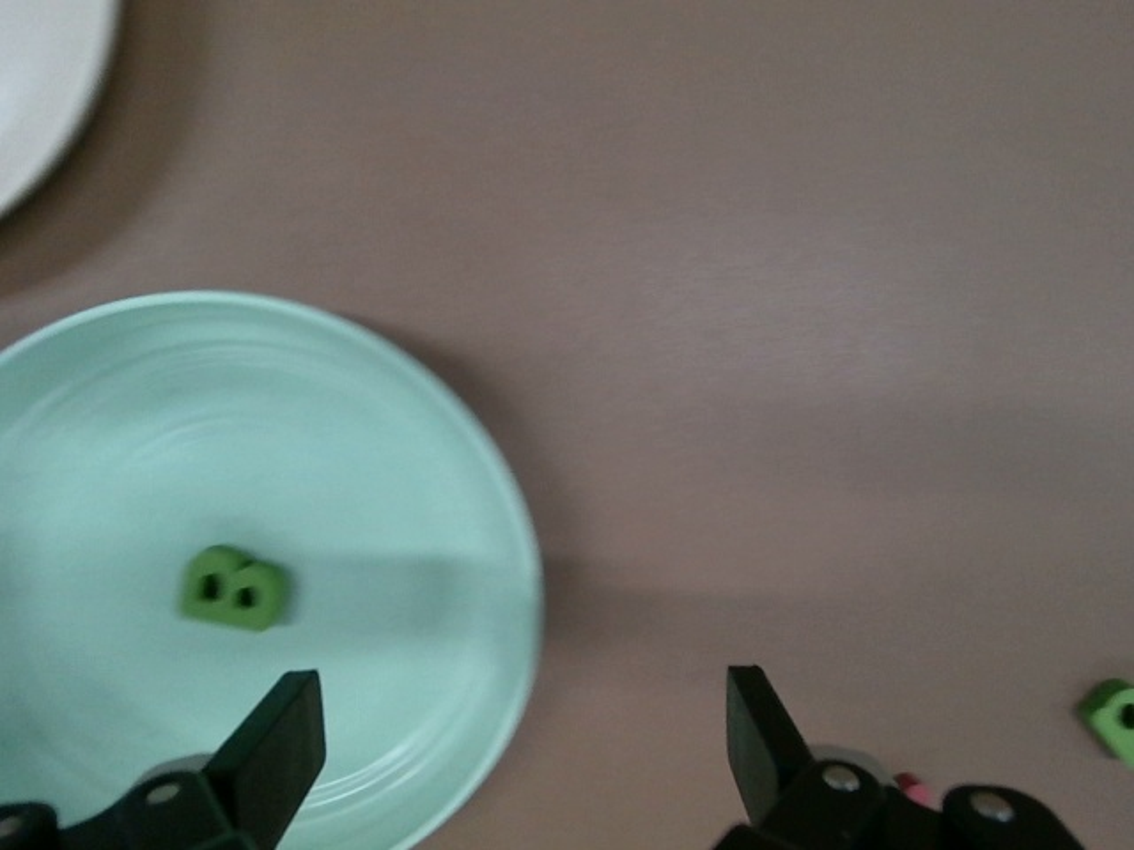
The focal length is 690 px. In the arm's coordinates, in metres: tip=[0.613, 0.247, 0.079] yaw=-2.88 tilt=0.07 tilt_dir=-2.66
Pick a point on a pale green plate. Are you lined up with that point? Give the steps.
Pale green plate: at (179, 424)
Spot straight below the gripper: (524, 595)
Error right in the image ≈ -0.113 m
Error up in the image ≈ 0.055 m
Image right, in the arm's axes = (cos(yaw), sin(yaw)) = (cos(-2.88), sin(-2.88)) = (-0.966, -0.259)
Image up, in the arm's axes = (-sin(yaw), cos(yaw)) = (0.259, -0.966)
Move = error right × image right + error up × image up = -0.113 × (-0.966, -0.259) + 0.055 × (0.259, -0.966) = (0.123, -0.024) m
New position = tip + move = (0.613, 0.247) + (0.123, -0.024) = (0.736, 0.223) m
Distance to move = √(0.123² + (-0.024)²) = 0.125 m
Lined up (within 0.02 m)? 0.125 ≥ 0.02, so no
